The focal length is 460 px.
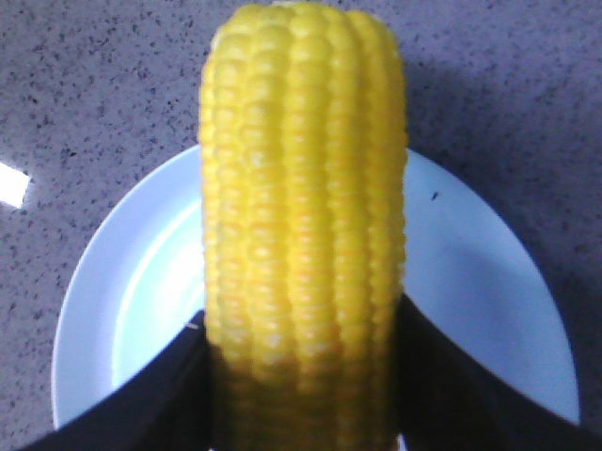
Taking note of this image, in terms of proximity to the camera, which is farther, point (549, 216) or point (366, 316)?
point (549, 216)

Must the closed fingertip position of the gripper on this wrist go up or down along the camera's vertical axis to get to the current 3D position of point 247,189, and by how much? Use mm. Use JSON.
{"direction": "up", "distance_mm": 37}

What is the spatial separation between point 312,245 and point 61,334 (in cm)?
14.0

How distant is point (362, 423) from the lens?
0.09 metres

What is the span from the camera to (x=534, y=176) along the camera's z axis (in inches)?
6.83

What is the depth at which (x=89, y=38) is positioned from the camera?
21.5 centimetres

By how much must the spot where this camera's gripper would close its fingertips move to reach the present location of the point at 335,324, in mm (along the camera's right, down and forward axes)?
(4, -10, -24)

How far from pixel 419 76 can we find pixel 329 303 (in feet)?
0.41

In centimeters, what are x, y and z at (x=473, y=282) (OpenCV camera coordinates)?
(6.3, 2.4, 16.8)

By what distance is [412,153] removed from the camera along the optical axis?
0.17 m

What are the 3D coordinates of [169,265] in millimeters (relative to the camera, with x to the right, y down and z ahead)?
(-54, 21, 194)

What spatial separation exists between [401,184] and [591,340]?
114mm

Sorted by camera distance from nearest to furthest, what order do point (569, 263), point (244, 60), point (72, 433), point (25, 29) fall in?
point (72, 433)
point (244, 60)
point (569, 263)
point (25, 29)

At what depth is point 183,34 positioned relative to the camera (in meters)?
0.21

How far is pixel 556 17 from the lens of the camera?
0.18 meters

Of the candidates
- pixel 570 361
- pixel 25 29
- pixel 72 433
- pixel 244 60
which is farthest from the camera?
pixel 25 29

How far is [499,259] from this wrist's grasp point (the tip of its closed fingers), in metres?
0.08

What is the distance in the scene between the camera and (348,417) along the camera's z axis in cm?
9.2

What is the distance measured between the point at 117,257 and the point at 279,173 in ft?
0.41

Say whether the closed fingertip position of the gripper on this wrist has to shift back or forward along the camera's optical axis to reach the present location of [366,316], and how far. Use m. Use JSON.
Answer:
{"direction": "back", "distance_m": 0.022}

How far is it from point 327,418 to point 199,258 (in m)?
0.11

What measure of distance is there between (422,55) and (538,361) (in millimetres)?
120

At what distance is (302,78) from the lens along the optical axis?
0.09 m

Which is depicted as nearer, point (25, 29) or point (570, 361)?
point (570, 361)

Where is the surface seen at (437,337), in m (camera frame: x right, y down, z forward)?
(0.027, 0.024, 0.090)

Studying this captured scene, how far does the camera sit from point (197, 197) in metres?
0.19

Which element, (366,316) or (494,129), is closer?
(366,316)
